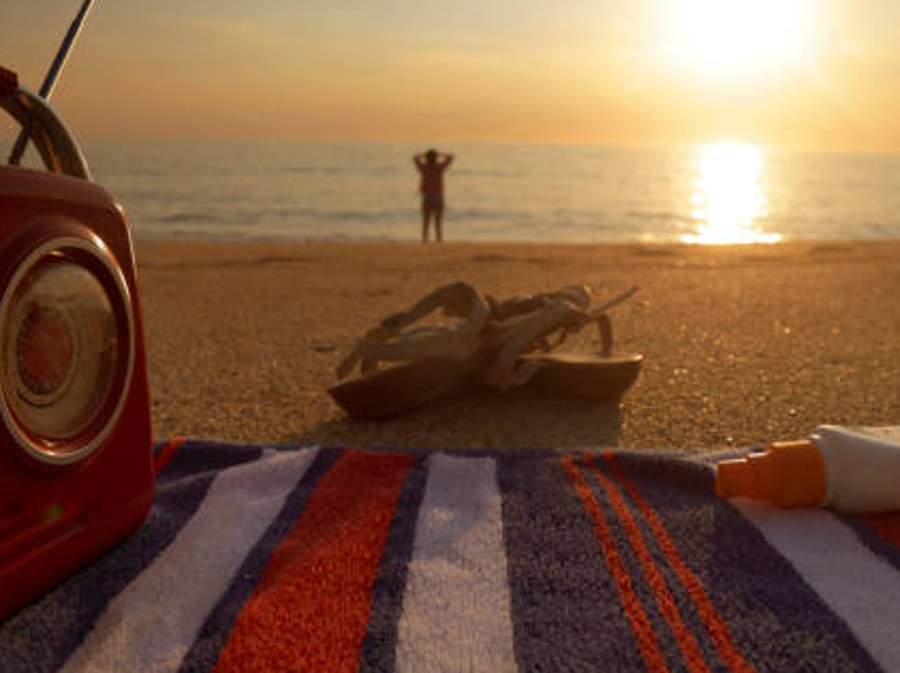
(1) What distance is the pair of flip flops from the camera at (meters)?
Solution: 1.035
(2) The sandal strap @ (422, 338) is how far from the camera (meters)?
Solution: 0.975
(3) How far are the pair of flip flops @ (484, 351) and pixel (3, 218) from each other (meters)?
Solution: 0.616
(4) How far is pixel (873, 524) from me, looking through this camera (meters)?
Solution: 0.652
(5) Of pixel (674, 479) and the sandal @ (413, 355), which is a longer way from the camera?
Solution: sandal @ (413, 355)
(6) Tell me the distance between the sandal @ (413, 355) and the sandal strap @ (422, 338). (in meters)
Solution: 0.022
(7) the camera and pixel (101, 272) more than 0.47 meters apart?
Solution: yes
